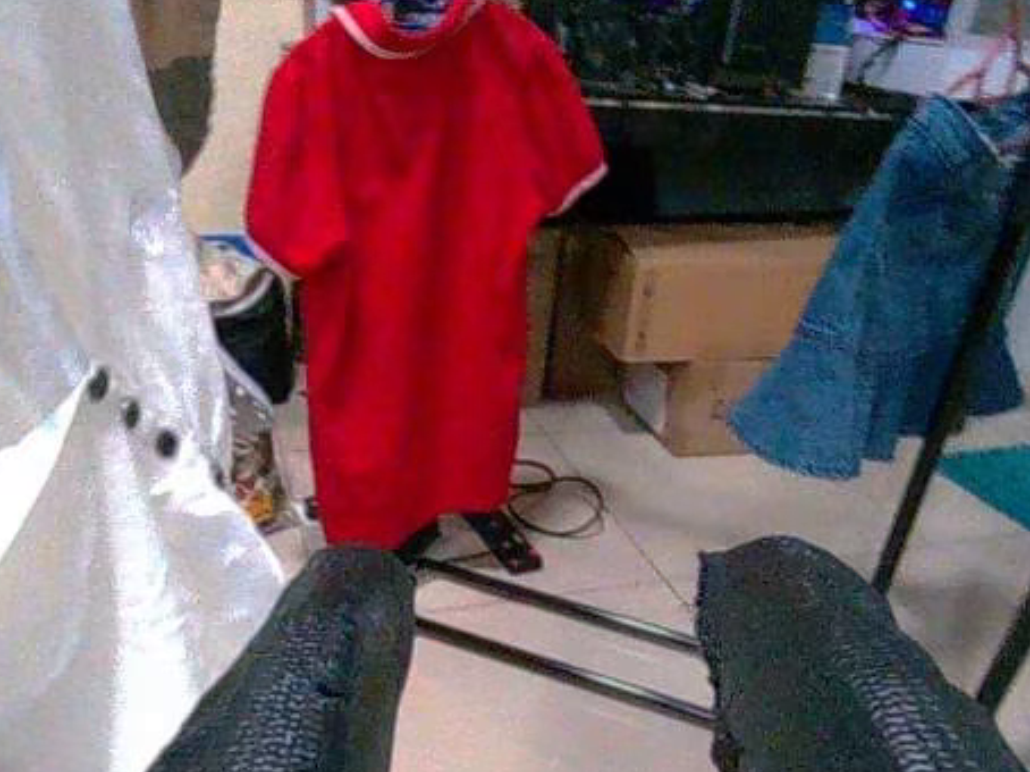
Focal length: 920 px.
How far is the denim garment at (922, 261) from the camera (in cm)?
86.3
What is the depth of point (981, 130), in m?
0.811
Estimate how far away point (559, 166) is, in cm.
108.1
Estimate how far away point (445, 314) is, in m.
1.126
